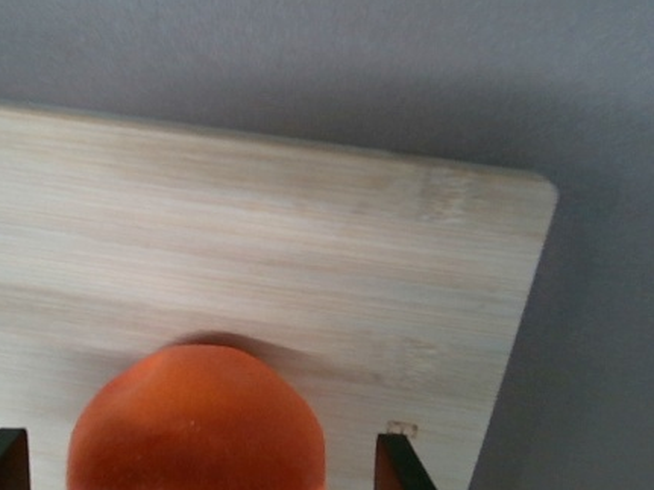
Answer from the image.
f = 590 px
In this image, how far are the gripper's fingertips from the orange near <196, 468> in cm? 1.9 centimetres
